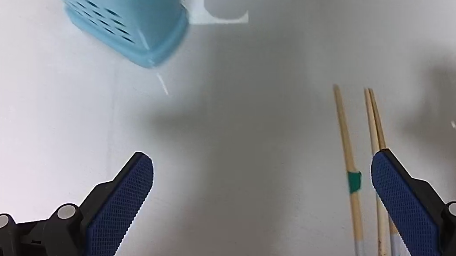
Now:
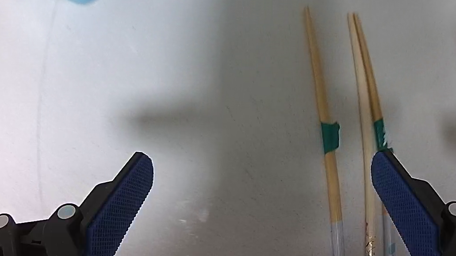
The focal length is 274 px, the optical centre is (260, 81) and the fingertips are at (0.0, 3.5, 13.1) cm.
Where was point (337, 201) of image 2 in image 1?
[360, 227]
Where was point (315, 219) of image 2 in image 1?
[343, 240]
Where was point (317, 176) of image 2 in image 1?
[344, 209]
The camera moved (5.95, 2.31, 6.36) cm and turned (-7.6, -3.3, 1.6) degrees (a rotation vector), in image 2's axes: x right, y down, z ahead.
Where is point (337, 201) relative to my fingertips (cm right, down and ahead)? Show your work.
Match in image 1: (360, 227)
Lens distortion: too large to triangulate
Depth by eye: about 17.5 cm
Right of the camera: about 5.5 cm
Down from the camera: about 8.5 cm
Offset = (right, down, depth) - fingertips = (5.5, 8.5, 17.5) - (0.0, 3.5, 13.1) = (5.5, 5.0, 4.4) cm
Between the fingers? no
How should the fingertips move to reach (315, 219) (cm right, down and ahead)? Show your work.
Match in image 1: (343, 240)
Lens distortion: too large to triangulate
Depth by eye: about 17.2 cm
Right of the camera: about 3.9 cm
Down from the camera: about 9.7 cm
Offset = (right, down, depth) - fingertips = (3.9, 9.7, 17.2) - (0.0, 3.5, 13.1) = (3.9, 6.2, 4.1) cm
Between the fingers? no
